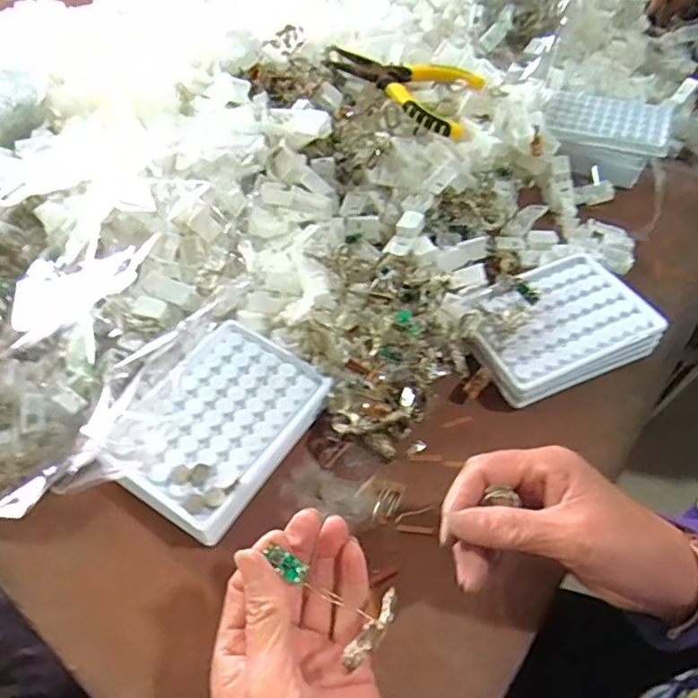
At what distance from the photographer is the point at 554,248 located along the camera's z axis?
50.0 centimetres

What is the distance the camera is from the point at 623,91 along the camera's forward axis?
0.64 metres

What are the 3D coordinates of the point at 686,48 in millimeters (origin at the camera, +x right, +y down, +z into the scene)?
(477, -424, 782)

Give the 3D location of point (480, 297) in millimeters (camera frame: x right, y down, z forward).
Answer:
(103, -41, 436)

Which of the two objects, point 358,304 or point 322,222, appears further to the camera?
point 322,222

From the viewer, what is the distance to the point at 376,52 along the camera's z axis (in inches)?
22.93

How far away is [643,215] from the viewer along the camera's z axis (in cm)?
54.7

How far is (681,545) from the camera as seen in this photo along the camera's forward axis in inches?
10.39

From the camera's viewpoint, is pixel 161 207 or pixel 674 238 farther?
pixel 674 238

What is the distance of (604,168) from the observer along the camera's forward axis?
1.893 feet

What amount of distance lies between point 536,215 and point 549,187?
4.9 cm

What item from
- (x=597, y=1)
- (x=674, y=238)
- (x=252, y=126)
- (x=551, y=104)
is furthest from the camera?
(x=597, y=1)

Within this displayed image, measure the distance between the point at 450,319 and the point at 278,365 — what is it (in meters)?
0.13

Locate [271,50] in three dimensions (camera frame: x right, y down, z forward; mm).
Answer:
(-75, -287, 533)

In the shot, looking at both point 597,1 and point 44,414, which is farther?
point 597,1

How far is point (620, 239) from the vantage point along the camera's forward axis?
0.51 metres

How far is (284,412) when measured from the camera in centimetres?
36.7

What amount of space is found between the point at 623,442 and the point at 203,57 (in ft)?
1.58

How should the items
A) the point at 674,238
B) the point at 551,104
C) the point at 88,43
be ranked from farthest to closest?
1. the point at 88,43
2. the point at 551,104
3. the point at 674,238

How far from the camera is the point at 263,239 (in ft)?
1.50

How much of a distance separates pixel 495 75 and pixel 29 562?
65.9cm

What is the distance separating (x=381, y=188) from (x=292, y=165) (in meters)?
0.10

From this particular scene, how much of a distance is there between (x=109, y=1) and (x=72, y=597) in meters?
0.91
